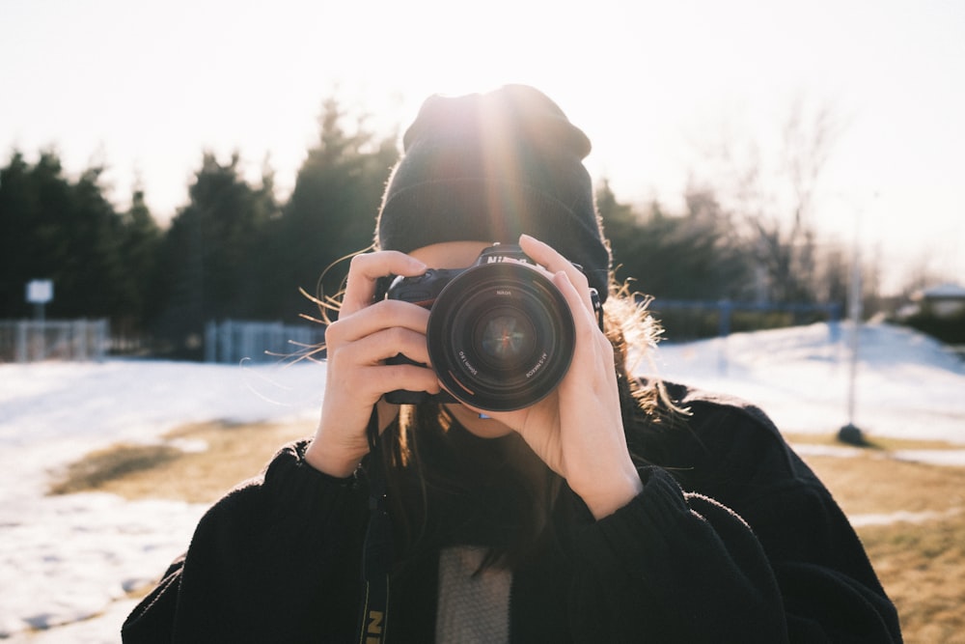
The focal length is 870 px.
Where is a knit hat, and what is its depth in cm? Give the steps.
Pixel: (494, 180)
Opposite edges: (399, 162), (592, 197)
Apparent size = √((592 − 399)² + (197 − 162)²) = 196 px
True size ≈ 19.4 cm
Depth = focal length × true size ÷ apparent size = 870 × 19.4 ÷ 196 = 86.1 cm
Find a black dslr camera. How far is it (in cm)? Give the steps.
Pixel: (491, 331)
Opposite edges: (389, 296), (572, 354)
Apparent size = √((572 − 389)² + (354 − 296)²) = 192 px
True size ≈ 16.1 cm
Depth = focal length × true size ÷ apparent size = 870 × 16.1 ÷ 192 = 73.0 cm
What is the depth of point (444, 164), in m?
0.852
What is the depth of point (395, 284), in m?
0.776
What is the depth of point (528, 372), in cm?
72.0
